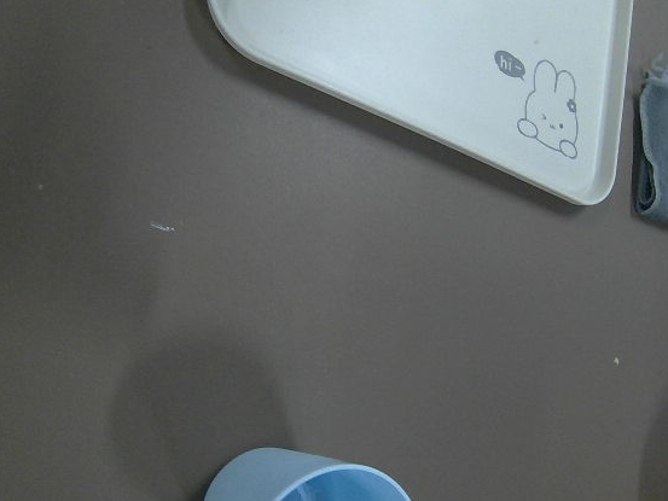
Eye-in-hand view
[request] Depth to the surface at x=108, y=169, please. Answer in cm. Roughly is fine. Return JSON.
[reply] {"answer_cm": 25}
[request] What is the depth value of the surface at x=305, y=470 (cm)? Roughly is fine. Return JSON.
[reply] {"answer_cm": 21}
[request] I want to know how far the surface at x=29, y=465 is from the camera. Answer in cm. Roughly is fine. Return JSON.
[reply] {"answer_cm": 23}
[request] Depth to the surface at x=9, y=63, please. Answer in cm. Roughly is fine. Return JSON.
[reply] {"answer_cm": 24}
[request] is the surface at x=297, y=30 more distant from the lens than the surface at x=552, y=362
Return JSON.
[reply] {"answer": false}
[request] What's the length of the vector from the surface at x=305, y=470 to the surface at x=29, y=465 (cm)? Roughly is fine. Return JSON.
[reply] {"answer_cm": 12}
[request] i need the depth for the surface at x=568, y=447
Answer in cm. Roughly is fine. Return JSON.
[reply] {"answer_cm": 37}
